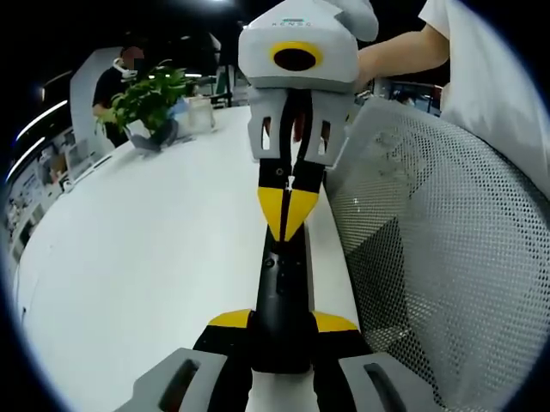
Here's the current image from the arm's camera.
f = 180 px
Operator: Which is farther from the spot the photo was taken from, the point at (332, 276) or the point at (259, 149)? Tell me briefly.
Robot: The point at (332, 276).
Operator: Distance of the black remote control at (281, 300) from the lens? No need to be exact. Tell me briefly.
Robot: Maybe 113 millimeters.
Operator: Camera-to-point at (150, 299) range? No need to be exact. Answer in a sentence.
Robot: The depth is 121 millimeters.
